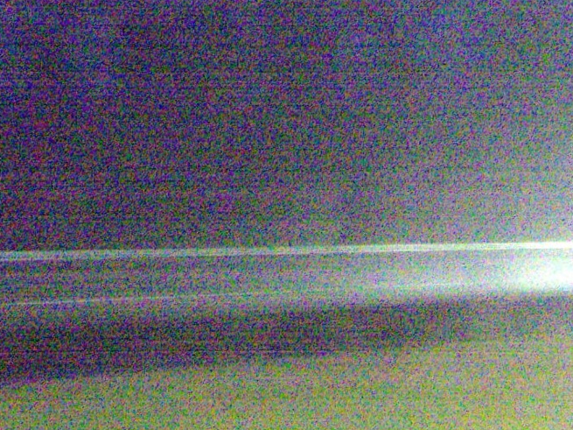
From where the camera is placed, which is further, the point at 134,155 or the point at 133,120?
the point at 133,120

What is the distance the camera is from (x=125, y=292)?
18.4 meters

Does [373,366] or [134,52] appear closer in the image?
[373,366]

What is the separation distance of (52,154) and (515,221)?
26090mm

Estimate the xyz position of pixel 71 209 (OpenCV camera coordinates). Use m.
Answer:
(-8.75, -0.21, 35.03)

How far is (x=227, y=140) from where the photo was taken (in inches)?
1799

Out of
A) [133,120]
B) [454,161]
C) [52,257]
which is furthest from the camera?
[133,120]

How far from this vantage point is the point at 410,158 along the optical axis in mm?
50414

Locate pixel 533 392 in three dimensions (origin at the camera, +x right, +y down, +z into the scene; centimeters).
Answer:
(104, 72, 366)

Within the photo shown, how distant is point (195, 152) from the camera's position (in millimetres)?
40986

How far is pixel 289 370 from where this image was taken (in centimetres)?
303

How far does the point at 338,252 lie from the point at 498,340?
33.3 meters

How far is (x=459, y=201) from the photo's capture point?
161 feet

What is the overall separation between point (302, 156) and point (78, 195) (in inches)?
526

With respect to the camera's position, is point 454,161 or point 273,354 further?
point 454,161

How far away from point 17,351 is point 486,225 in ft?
150

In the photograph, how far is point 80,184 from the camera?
121ft

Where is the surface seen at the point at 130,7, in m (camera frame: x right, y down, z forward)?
(-9.81, -12.58, 53.99)

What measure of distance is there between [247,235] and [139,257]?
25.4ft

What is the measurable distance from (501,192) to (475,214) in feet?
16.3

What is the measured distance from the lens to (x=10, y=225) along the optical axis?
33.5 meters

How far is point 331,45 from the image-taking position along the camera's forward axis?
42.7 metres

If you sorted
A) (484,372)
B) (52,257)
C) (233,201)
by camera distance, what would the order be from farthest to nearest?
(233,201)
(52,257)
(484,372)
